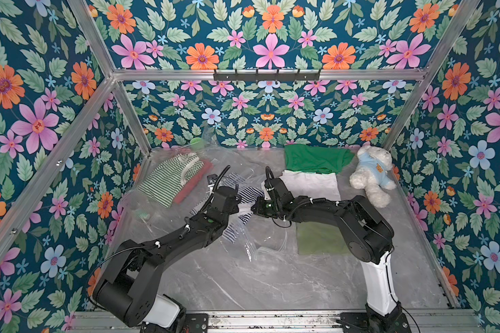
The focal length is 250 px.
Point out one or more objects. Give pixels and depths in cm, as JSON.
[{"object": "red garment", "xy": [196, 177], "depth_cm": 106.2}, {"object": "green white striped garment", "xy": [162, 184], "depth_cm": 103.9}]
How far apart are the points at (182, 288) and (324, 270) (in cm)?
48.7
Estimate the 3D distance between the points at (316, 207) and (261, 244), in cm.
33.6
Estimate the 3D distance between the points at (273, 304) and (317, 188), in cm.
48.0
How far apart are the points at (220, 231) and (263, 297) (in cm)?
30.3
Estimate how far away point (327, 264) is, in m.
0.876
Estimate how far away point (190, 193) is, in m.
1.052
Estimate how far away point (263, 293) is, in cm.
82.1
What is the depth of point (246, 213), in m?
0.977
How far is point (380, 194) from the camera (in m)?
0.974
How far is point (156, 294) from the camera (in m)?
0.470
